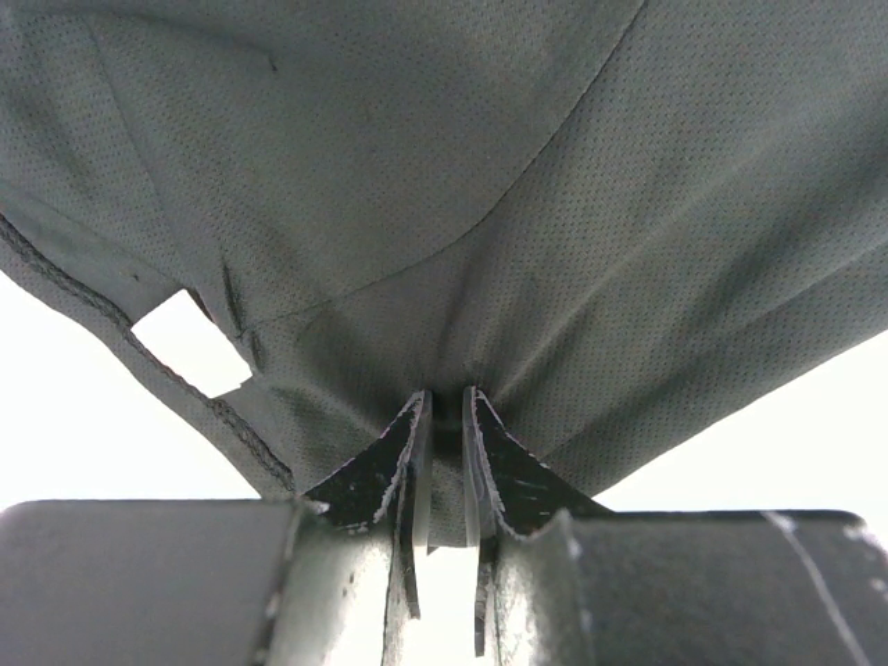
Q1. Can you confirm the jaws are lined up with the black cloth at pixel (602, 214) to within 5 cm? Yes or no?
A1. No

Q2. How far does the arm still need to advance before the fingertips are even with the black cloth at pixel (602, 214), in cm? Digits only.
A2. 1.7

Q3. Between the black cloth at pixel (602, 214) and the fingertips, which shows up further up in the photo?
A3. The black cloth at pixel (602, 214)

